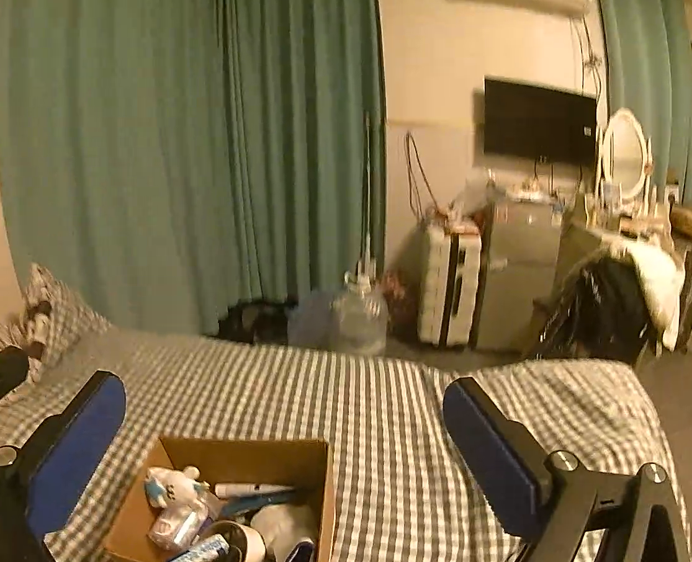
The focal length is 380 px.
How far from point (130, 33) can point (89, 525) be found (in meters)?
1.571

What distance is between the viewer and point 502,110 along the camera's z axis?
184.3 centimetres

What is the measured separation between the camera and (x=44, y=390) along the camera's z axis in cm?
54.9

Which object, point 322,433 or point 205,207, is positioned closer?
point 322,433

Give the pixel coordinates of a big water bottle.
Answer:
(357, 314)

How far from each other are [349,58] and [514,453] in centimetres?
226.3

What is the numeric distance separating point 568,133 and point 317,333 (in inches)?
71.16

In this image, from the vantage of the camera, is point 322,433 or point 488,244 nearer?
point 322,433

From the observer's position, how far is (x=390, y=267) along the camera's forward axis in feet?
7.613

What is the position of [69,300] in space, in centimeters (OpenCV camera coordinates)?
(-61.7, 5.1, 70.0)

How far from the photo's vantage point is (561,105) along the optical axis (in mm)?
1765

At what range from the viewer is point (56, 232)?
0.894 meters

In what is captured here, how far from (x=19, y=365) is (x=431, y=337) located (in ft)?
6.352

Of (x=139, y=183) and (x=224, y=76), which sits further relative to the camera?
(x=224, y=76)

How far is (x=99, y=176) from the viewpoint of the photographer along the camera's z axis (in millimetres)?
1056

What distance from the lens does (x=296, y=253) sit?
2.363 metres

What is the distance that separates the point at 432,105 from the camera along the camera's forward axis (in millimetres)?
1957

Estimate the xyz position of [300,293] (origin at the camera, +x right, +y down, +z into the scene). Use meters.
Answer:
(-0.292, 0.082, 2.436)
